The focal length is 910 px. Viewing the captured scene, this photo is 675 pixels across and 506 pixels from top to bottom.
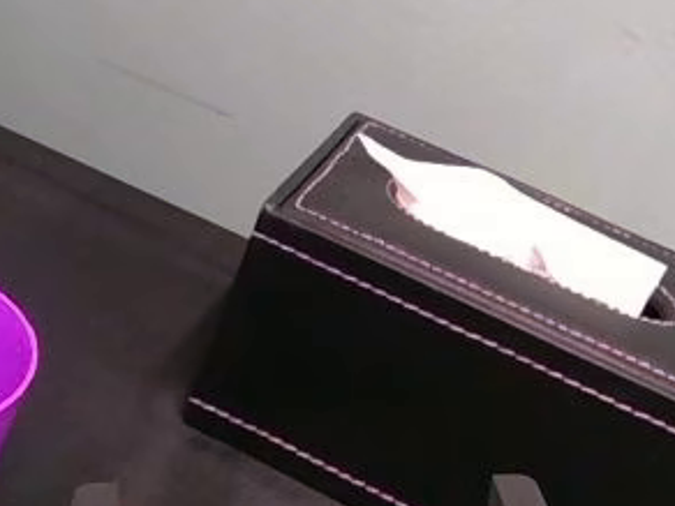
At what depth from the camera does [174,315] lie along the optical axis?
39.0cm

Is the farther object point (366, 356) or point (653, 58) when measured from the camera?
point (653, 58)

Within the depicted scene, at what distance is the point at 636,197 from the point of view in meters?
0.673

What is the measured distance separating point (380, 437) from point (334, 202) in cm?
8.2

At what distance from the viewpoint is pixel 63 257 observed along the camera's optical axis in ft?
1.300

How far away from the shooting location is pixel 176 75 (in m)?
0.723

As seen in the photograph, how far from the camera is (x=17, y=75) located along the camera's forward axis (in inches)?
29.86

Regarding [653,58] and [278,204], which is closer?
[278,204]

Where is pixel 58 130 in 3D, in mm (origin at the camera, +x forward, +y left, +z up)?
(769, 242, 107)

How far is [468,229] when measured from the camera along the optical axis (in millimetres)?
332

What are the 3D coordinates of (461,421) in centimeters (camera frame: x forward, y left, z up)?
(30.6, -4.0, -5.5)

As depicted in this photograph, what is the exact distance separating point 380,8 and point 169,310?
35.4 centimetres

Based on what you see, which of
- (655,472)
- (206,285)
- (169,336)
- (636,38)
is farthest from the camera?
(636,38)

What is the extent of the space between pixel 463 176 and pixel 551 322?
0.076 meters

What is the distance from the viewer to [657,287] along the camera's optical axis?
35.1 centimetres

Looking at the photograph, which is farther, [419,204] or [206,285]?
[206,285]

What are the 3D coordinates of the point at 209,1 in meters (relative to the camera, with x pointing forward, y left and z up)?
(0.692, 0.100, 0.195)

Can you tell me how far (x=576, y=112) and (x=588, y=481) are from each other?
1.334ft

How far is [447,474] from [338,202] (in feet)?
0.326

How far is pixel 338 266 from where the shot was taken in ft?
0.968

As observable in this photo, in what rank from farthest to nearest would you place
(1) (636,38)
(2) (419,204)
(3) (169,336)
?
(1) (636,38) → (3) (169,336) → (2) (419,204)

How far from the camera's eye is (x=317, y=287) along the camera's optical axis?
0.299 meters

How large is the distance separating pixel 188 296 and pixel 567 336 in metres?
0.178
